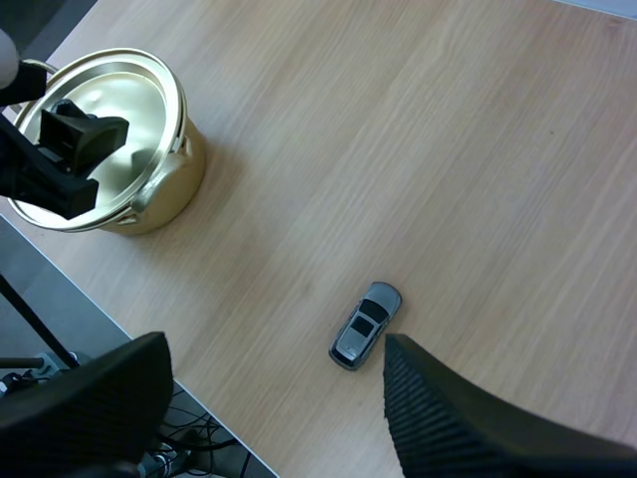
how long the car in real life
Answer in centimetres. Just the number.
6.7

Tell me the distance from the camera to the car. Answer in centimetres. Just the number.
26.6

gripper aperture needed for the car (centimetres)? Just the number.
2.4

